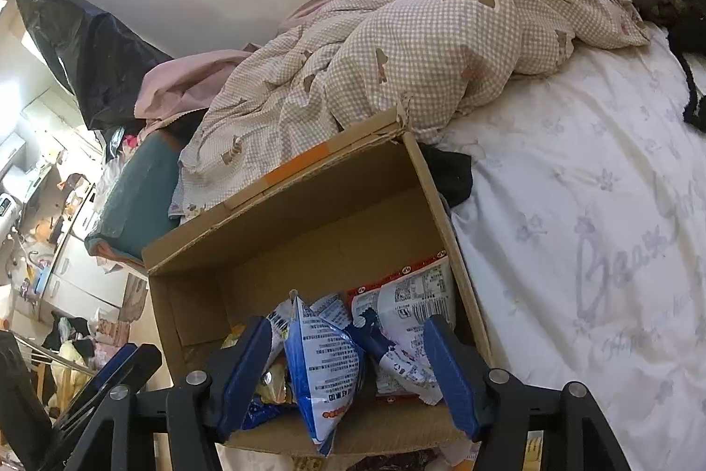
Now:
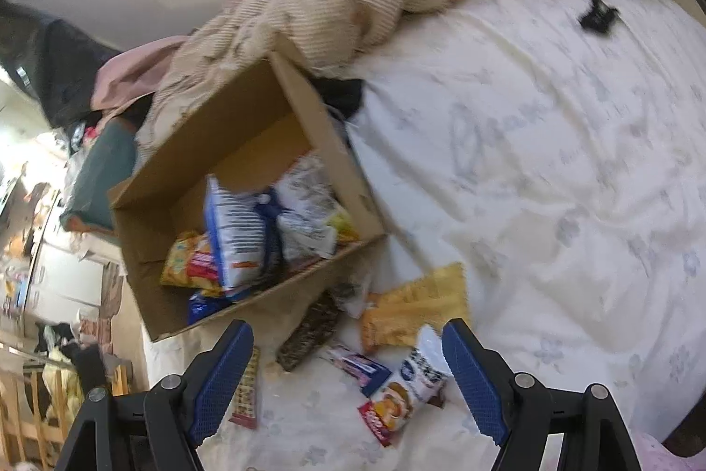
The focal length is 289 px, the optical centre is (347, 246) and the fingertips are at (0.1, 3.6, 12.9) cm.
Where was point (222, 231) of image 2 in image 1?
[312, 373]
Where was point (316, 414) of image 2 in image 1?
out of view
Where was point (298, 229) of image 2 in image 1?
[405, 375]
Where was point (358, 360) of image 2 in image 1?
out of view
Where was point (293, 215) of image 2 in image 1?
[399, 353]
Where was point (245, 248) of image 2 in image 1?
[338, 393]
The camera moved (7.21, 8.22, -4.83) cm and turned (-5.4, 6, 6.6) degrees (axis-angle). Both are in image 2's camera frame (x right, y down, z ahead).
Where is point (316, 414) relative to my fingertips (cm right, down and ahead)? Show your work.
Match in image 1: out of view, so can't triangulate
Estimated depth: about 23.7 cm
Right of the camera: about -2.9 cm
Down from the camera: about 15.7 cm
From the fingertips = (right, down, depth) - fingertips = (-2.9, 15.7, 23.7) - (0.1, 3.6, 12.9) = (-3.0, 12.1, 10.8) cm
Between the fingers? no
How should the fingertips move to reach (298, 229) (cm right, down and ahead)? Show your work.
Match in image 1: (405, 375)
Lens distortion: too large to triangulate
Estimated depth: about 24.3 cm
Right of the camera = (x - centre x) * depth / focal length = (298 - 347) * 24.3 / 289 = -4.1 cm
Down from the camera = (y - centre y) * depth / focal length = (229 - 246) * 24.3 / 289 = -1.4 cm
From the fingertips = (right, down, depth) - fingertips = (-4.1, -1.4, 24.3) - (0.1, 3.6, 12.9) = (-4.2, -5.0, 11.4) cm
Between the fingers? no
